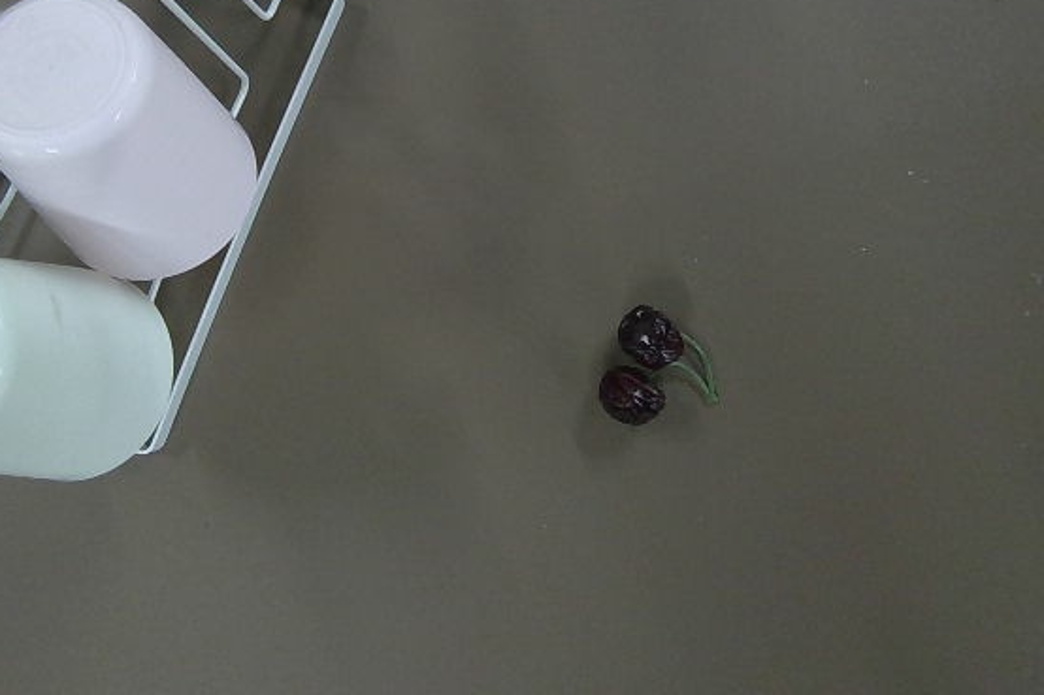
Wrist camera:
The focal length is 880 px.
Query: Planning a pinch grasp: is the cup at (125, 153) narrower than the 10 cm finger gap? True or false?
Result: True
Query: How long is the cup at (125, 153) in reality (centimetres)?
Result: 9.8
